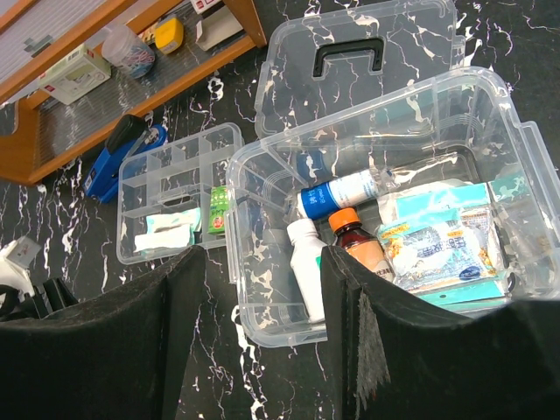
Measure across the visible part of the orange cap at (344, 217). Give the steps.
Real size ≈ 2.7 cm
Endpoints: (330, 223), (356, 213)
Size in pixels = √((356 − 330)² + (223 − 213)²) = 28 px
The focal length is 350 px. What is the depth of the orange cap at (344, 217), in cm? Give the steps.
Distance from the camera = focal length × real size ÷ size in pixels = 350 × 2.7 ÷ 28 = 33.8 cm
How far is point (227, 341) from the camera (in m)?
0.399
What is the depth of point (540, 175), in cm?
20.8
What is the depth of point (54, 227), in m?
0.580
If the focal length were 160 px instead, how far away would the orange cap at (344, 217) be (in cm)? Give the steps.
Distance from the camera = focal length × real size ÷ size in pixels = 160 × 2.7 ÷ 28 = 15.4 cm
